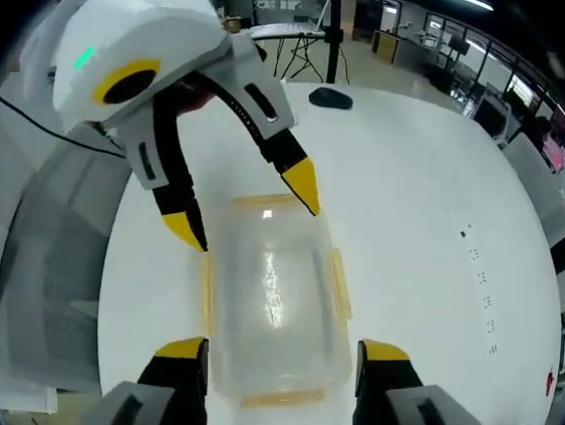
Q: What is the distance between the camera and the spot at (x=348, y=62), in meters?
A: It's roughly 2.766 metres from the lens.
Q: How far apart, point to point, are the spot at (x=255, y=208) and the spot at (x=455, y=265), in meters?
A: Straight line: 0.313 metres.
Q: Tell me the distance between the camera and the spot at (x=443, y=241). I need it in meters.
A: About 0.256 metres from the camera.
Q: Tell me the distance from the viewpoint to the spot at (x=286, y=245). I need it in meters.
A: I'd estimate 0.254 metres.
